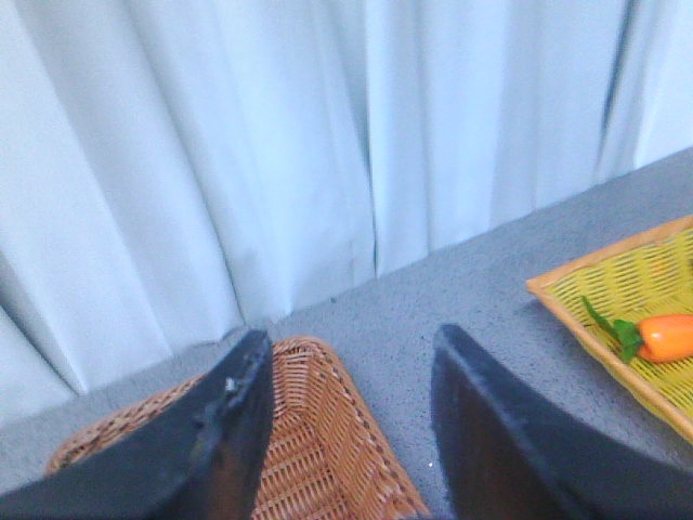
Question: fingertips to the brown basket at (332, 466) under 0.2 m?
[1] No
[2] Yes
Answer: 1

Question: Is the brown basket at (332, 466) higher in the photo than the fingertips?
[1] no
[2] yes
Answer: 1

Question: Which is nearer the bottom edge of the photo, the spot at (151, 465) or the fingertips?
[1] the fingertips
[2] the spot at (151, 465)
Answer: 2

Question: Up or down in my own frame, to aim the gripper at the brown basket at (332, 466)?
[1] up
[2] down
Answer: 2

